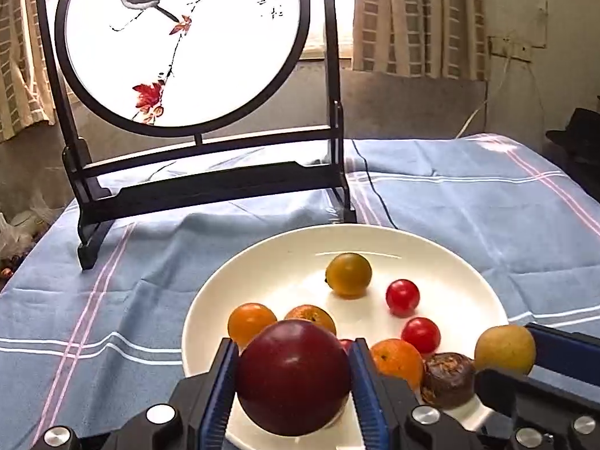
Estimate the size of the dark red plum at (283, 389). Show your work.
Real size ≈ 3.9 cm
Opposite edges: (253, 422), (333, 335)
Size in the image = √((333 - 253)² + (422 - 335)²) = 118 px
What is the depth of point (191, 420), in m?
0.077
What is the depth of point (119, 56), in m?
0.318
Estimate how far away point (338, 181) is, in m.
0.437
